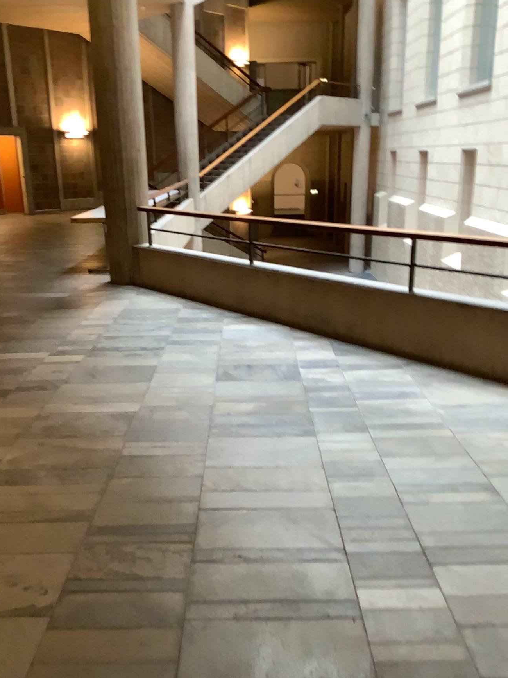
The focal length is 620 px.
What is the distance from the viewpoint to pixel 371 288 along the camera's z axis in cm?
488

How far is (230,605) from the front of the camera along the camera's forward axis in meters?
2.15

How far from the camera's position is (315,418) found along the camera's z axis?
370 cm

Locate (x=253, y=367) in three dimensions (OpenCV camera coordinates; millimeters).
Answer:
(0, 214, 4553)

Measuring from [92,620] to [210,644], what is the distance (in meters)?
0.42

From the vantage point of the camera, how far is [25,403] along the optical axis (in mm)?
3998

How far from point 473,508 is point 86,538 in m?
1.66

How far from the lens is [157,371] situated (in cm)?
450

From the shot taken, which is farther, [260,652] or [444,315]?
[444,315]

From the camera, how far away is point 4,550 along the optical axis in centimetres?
245

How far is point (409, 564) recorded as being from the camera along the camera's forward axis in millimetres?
2360

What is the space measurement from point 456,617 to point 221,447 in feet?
5.06

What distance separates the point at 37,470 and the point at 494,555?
214 centimetres

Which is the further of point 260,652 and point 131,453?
point 131,453

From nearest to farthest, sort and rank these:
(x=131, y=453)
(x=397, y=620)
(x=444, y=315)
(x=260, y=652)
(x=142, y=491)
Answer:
(x=260, y=652) → (x=397, y=620) → (x=142, y=491) → (x=131, y=453) → (x=444, y=315)

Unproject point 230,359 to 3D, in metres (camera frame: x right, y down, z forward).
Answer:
(-0.18, 0.16, 4.74)

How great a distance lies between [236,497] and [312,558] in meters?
0.55

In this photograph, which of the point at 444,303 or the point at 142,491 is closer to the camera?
the point at 142,491

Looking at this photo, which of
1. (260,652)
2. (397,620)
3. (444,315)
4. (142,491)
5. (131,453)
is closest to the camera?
(260,652)

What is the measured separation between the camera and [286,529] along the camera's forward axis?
259 cm

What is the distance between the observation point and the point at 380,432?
349 cm

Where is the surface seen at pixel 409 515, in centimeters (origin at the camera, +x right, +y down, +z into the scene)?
(67, 76, 269)

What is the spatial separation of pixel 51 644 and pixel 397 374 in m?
3.04
